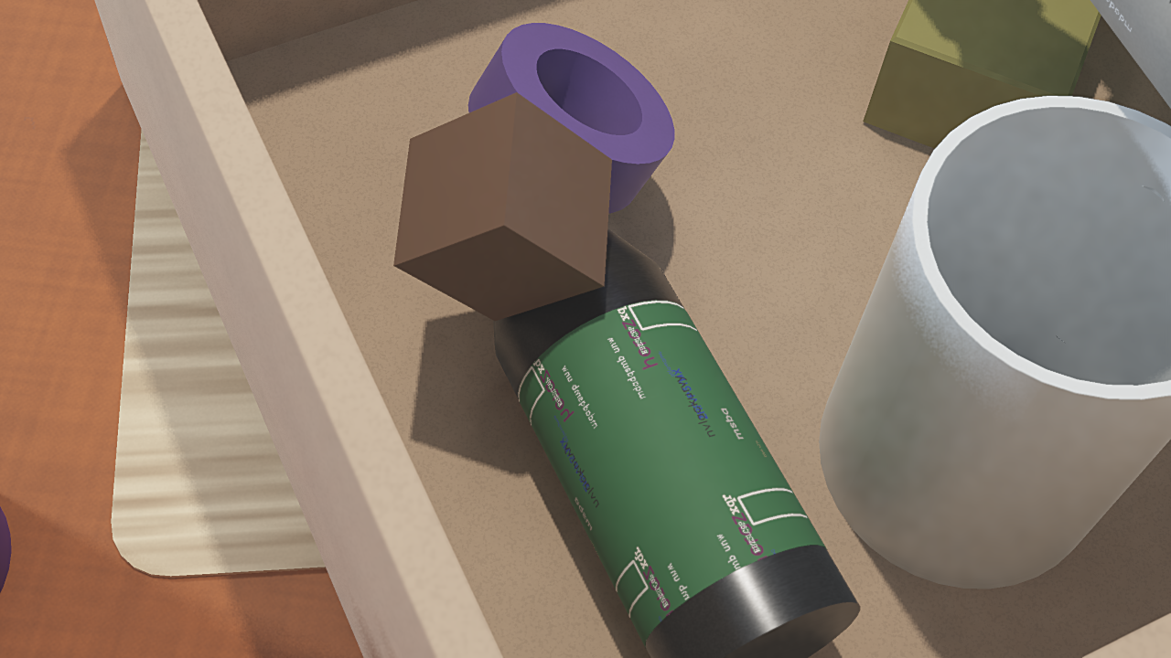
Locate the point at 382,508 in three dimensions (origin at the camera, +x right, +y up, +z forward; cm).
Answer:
(-2.8, -2.5, 20.8)

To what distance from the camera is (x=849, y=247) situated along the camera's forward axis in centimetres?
43.5

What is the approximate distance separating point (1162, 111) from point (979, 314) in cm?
11.3

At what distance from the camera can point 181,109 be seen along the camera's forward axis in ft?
0.870

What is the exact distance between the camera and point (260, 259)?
22.7 centimetres

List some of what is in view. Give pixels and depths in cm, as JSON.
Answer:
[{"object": "cube", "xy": [505, 209], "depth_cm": 33.3}]

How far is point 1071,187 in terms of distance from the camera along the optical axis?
35.4 centimetres

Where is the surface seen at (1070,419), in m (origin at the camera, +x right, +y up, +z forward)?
(0.097, -0.018, 0.303)

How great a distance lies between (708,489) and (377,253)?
13.3 centimetres

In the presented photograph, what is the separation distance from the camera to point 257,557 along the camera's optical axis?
38.2 centimetres

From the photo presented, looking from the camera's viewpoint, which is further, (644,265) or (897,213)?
(897,213)

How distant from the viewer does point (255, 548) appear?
384mm

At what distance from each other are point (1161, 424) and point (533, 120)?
0.496 feet

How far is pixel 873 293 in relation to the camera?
13.87 inches

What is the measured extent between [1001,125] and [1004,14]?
0.113 meters

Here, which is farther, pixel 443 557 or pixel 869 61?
pixel 869 61

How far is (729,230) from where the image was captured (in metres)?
0.436

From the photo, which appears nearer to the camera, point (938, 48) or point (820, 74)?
point (938, 48)
